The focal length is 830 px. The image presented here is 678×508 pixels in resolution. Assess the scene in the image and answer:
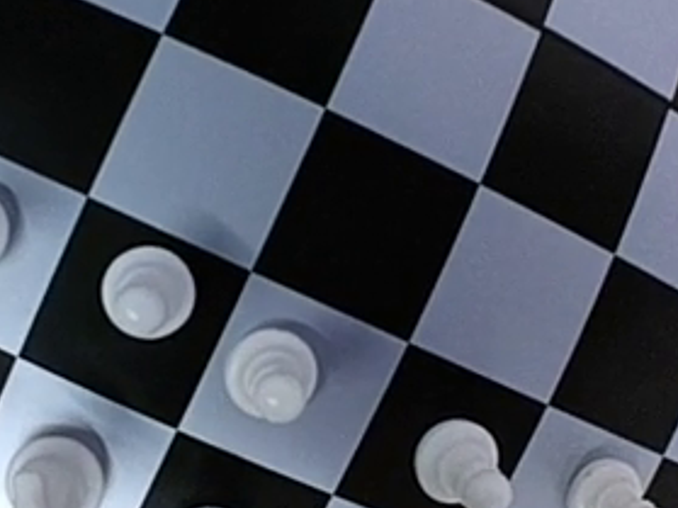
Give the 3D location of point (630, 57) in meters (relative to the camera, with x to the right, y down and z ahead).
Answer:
(0.059, -0.038, 0.154)

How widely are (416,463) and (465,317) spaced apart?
0.092 feet

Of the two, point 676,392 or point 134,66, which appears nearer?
point 134,66

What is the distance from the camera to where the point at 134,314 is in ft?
0.44

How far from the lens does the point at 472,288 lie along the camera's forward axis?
15.1 cm

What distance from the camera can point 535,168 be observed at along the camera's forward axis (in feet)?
0.50

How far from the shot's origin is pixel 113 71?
0.450 ft

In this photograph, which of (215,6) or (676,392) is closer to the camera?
(215,6)

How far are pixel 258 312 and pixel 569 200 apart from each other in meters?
0.06

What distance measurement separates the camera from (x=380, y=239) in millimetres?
147

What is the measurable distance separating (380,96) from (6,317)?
0.08m

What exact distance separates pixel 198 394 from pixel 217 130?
0.05m

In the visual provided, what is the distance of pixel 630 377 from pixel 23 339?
117 millimetres

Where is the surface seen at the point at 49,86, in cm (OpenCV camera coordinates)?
(-5.0, -2.9, 13.5)

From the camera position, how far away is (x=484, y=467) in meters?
0.14

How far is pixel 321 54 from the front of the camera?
14.3 centimetres

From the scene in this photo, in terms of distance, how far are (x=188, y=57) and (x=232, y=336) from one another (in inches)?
1.95

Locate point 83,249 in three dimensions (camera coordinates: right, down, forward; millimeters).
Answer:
(-44, -1, 138)

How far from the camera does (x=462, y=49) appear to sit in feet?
0.48

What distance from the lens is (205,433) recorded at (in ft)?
0.47
